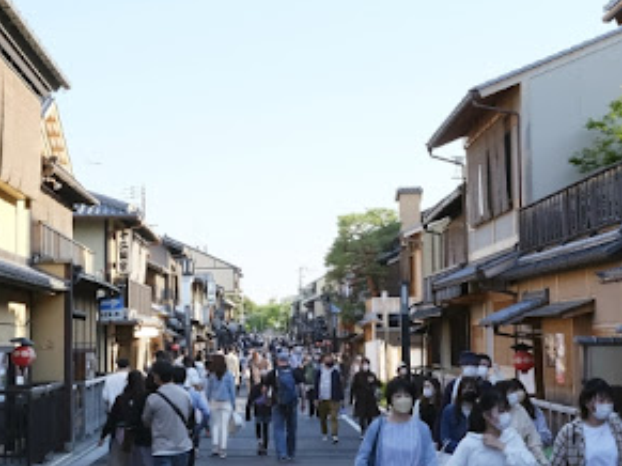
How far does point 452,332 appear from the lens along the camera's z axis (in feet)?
124

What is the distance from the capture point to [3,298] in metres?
25.5

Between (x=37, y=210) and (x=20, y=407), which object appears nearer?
(x=20, y=407)

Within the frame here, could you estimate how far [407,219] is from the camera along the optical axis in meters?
53.4

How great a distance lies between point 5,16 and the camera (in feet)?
73.0

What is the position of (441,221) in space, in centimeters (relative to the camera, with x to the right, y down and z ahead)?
(398, -37, 4133)

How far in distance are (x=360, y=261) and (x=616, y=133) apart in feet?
135

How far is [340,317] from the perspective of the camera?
74434 millimetres

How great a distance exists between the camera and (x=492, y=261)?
30889 mm

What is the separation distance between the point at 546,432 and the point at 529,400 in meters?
0.61

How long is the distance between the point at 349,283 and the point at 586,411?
6252 centimetres

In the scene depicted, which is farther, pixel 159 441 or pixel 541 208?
pixel 541 208

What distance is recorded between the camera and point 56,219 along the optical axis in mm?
33307

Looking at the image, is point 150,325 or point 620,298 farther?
point 150,325

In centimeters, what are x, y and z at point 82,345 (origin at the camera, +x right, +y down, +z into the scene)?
(-588, 288, 3422)

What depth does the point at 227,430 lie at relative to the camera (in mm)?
25933

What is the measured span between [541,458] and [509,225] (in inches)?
684

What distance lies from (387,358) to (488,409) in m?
42.9

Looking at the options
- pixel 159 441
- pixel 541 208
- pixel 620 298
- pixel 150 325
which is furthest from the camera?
pixel 150 325

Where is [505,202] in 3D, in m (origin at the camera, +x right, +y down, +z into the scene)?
(4.27, -0.69, 29.72)

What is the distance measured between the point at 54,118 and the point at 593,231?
71.9 feet

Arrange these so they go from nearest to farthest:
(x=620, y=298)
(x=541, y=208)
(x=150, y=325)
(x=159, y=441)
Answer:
(x=159, y=441) → (x=620, y=298) → (x=541, y=208) → (x=150, y=325)

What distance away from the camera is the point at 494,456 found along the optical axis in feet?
30.8
